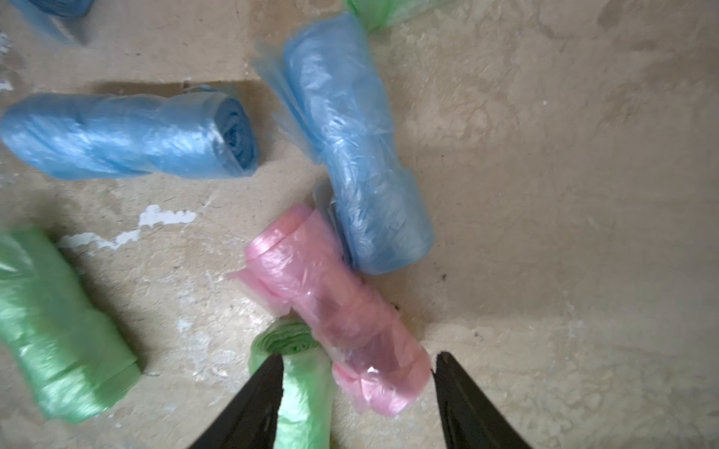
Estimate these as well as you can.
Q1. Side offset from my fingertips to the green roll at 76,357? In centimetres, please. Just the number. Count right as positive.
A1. -14.8

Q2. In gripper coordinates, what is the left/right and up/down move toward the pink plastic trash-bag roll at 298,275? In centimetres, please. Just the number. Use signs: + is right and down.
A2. -2.7, -2.0

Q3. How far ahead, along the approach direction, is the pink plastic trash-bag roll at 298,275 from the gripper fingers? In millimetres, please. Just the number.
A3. 26

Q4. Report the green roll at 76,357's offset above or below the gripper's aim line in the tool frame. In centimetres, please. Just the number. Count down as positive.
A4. 2.9

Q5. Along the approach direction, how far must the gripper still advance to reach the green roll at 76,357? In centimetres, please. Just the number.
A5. 2.4

